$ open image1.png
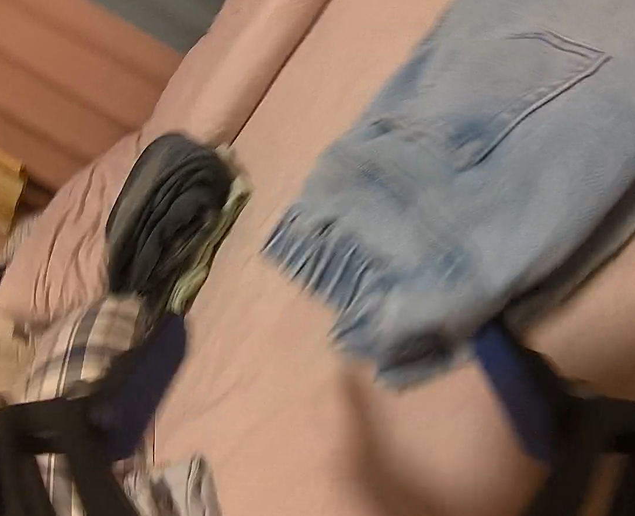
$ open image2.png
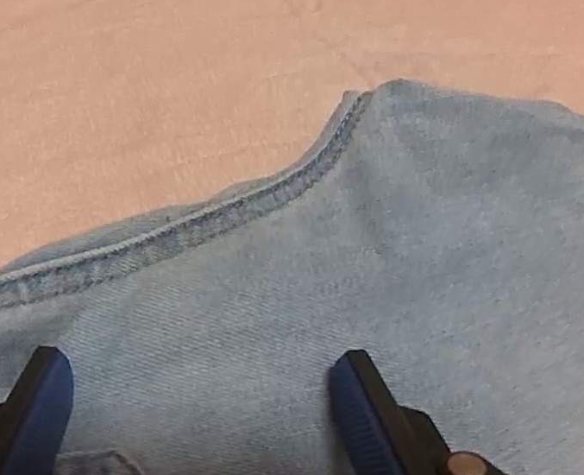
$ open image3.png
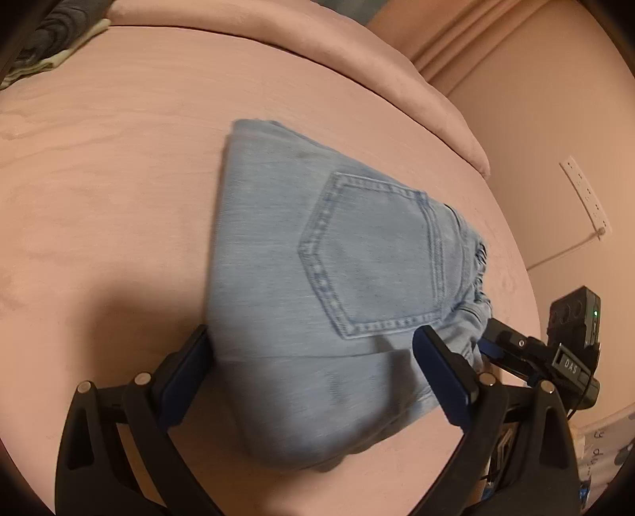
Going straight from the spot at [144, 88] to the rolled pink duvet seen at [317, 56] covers three hundred thirty-three millimetres.
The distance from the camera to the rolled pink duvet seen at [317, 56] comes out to three hundred twenty-seven millimetres.
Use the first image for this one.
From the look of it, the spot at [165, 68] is one thousand one hundred one millimetres from the camera.
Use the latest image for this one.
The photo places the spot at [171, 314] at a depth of ninety-one millimetres.
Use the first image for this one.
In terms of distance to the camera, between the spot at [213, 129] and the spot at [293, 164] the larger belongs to the spot at [213, 129].
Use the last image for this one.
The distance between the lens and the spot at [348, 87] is three hundred forty-five millimetres.
